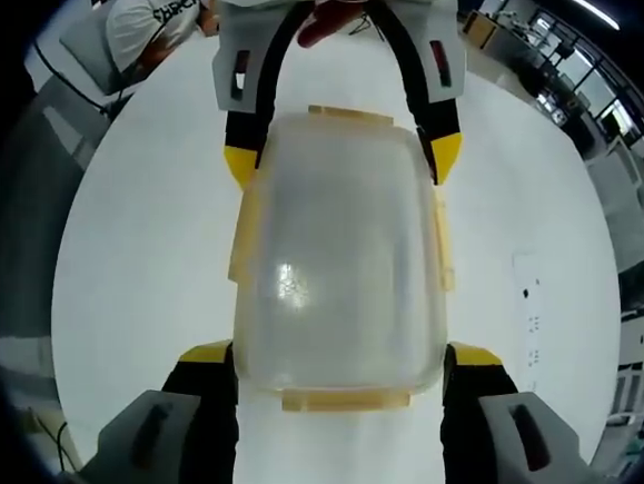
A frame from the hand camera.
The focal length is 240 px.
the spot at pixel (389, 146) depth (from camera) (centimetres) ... 18.9
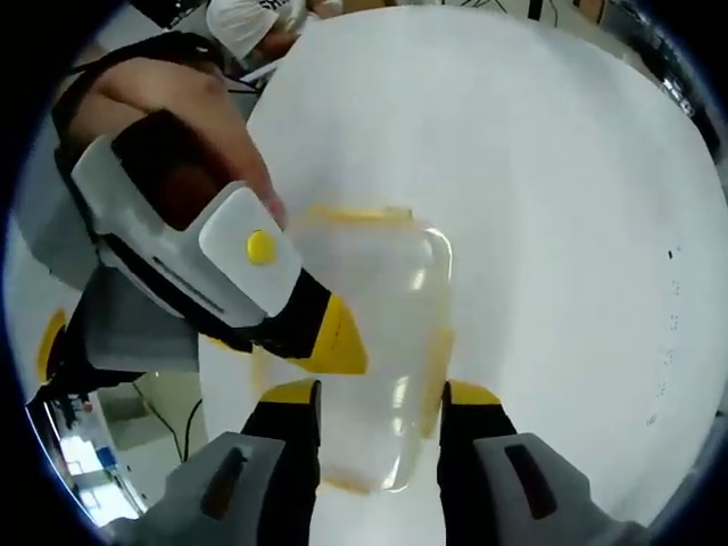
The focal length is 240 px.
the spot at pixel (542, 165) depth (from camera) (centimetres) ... 16.7
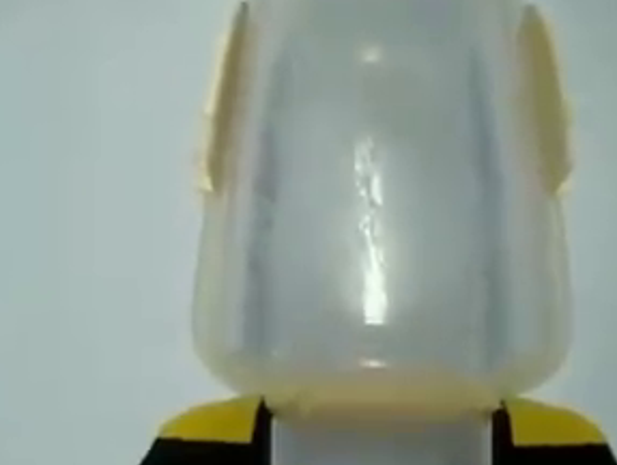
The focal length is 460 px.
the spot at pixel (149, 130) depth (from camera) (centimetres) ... 23.0
